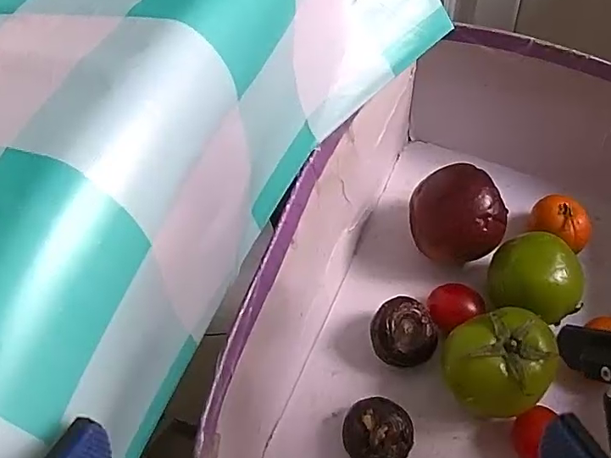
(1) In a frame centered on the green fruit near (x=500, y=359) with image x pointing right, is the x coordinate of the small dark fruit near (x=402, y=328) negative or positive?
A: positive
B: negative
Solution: B
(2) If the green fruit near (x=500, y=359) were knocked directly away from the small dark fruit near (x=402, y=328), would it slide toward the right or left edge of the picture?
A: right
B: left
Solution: A
